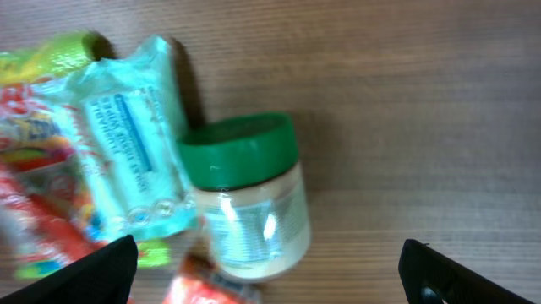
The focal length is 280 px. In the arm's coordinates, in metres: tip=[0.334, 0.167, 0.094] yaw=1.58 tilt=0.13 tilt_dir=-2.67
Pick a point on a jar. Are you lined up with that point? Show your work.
Jar: pixel (239, 153)
Spot straight below the gripper: (273, 193)
Gap right in the image ≈ -0.016 m
Gap up in the image ≈ 0.022 m
Image right, in the arm's axes = (cos(yaw), sin(yaw)) = (cos(1.58), sin(1.58)) = (-0.009, 1.000)
Image up, in the arm's axes = (-sin(yaw), cos(yaw)) = (-1.000, -0.009)
Move = gap right * image right + gap up * image up = -0.016 * (-0.009, 1.000) + 0.022 * (-1.000, -0.009) = (-0.022, -0.016) m
New position = tip + move = (0.334, 0.167) + (-0.022, -0.016) = (0.312, 0.151) m
Length of the move = sqrt((-0.022)^2 + (-0.016)^2) = 0.027 m
Lined up (within 0.02 m)? 0.027 >= 0.02, so no
